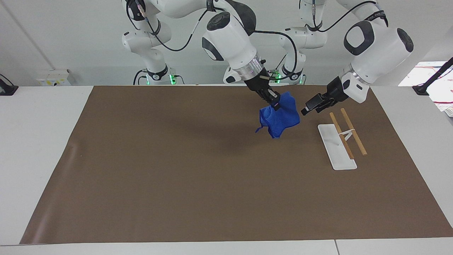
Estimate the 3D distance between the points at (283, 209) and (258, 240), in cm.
15.4
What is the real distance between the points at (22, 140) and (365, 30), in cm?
142.2
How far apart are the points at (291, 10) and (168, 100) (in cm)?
108.5
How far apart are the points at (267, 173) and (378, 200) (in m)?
0.46
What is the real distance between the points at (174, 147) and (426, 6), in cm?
199.5
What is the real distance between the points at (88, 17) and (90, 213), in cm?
136.4
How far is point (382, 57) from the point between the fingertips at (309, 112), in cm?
28.8
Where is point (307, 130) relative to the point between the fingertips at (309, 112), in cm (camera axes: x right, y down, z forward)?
8.9, 7.0, 26.5
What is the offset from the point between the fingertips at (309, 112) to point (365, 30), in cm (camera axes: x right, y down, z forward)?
7.5, -21.1, -20.5
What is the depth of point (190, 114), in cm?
111.7
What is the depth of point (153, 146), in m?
1.00
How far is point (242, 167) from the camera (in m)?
0.95
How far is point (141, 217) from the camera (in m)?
0.82
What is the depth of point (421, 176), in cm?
94.6
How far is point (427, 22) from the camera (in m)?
1.66
